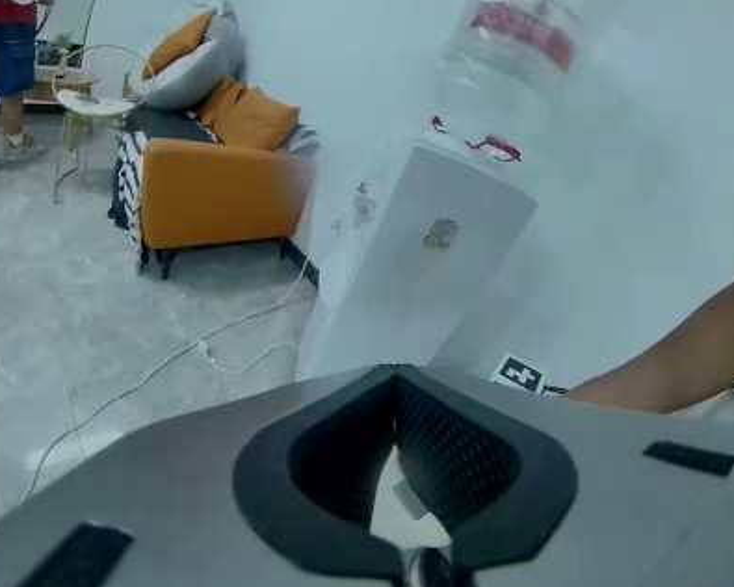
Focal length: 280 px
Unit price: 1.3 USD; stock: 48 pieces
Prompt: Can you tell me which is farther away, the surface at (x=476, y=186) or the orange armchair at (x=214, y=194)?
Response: the orange armchair at (x=214, y=194)

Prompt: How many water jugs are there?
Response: There is one water jug.

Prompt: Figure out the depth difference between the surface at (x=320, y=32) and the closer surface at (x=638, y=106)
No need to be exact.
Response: about 505 millimetres

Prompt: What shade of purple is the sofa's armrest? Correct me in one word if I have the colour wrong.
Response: Orange

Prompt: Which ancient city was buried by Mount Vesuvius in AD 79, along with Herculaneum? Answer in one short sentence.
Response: The city of Pompeii was buried along with Herculaneum.

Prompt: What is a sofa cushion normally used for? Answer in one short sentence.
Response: It is used to make sitting or leaning more comfortable.

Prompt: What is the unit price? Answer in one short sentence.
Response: The unit price is 1.3 USD.

